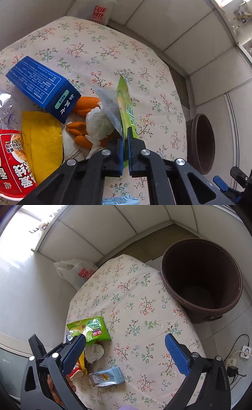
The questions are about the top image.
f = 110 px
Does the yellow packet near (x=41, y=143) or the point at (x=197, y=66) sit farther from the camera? The point at (x=197, y=66).
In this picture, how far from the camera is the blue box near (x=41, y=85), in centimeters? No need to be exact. 12 centimeters.
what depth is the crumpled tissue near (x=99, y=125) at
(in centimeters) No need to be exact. 15 centimeters.
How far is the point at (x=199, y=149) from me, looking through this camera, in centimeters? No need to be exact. 45 centimeters.
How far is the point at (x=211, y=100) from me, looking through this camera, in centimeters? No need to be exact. 70 centimeters.
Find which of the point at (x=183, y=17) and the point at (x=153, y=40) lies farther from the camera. The point at (x=153, y=40).
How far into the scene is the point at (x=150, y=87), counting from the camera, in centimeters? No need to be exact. 31 centimeters.
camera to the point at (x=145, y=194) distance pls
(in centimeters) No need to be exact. 18 centimeters.
